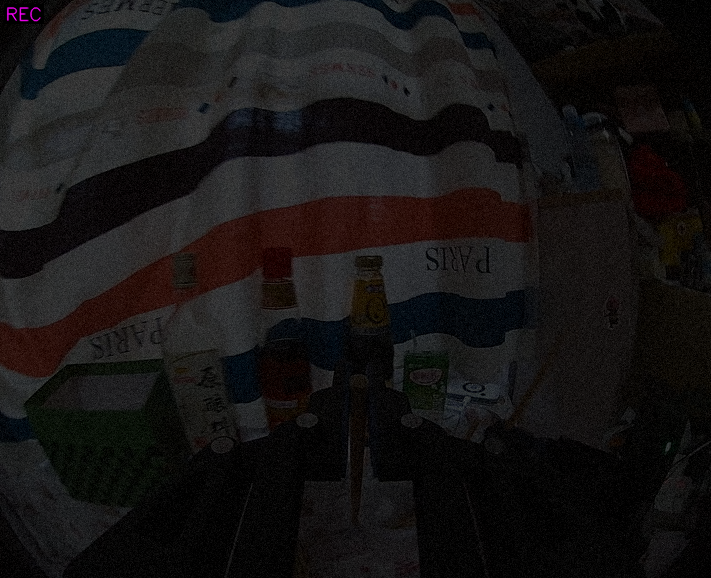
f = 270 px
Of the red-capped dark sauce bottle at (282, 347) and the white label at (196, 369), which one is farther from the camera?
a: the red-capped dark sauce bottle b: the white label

a: the red-capped dark sauce bottle

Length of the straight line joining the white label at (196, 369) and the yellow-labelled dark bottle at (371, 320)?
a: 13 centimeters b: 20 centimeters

b: 20 centimeters

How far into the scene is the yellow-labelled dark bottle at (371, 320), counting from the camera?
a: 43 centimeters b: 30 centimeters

b: 30 centimeters

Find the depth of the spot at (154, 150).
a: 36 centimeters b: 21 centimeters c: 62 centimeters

b: 21 centimeters

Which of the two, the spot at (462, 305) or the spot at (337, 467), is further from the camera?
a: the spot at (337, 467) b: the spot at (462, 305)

b: the spot at (462, 305)

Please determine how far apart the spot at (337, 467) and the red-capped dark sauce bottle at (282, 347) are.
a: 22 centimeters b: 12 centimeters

a: 22 centimeters

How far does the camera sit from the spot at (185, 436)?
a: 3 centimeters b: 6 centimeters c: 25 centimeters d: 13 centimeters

c: 25 centimeters

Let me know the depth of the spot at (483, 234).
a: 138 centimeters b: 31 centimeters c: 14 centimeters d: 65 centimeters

b: 31 centimeters

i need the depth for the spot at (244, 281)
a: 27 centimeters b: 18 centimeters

a: 27 centimeters

